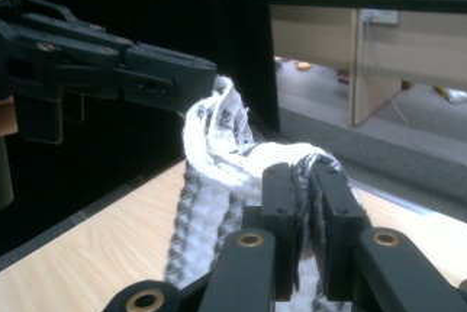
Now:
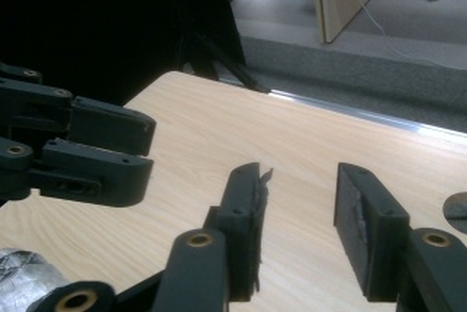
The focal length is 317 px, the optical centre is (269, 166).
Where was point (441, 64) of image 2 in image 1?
[459, 161]
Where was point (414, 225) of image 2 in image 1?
hidden
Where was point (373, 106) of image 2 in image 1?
[392, 189]
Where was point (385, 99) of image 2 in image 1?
[404, 184]
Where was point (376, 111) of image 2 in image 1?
[395, 194]
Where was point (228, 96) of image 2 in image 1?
hidden
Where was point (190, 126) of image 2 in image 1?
hidden
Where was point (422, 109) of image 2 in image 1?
[439, 199]
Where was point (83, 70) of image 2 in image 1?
[140, 116]
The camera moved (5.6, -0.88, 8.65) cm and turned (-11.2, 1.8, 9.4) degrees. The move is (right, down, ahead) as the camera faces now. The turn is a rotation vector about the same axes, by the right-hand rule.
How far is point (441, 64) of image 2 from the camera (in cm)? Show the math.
Match in image 1: (459, 161)
Lens distortion: small
Without the rotation = (459, 161) rotated by (11.2, -1.8, -9.4) degrees = (443, 68)
Shift in y = 68 - 64 = 4 px, too small to triangulate
Estimated depth ≈ 139.8 cm
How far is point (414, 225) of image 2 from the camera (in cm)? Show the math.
Match in image 1: hidden, so can't triangulate
Estimated depth ≈ 30.7 cm
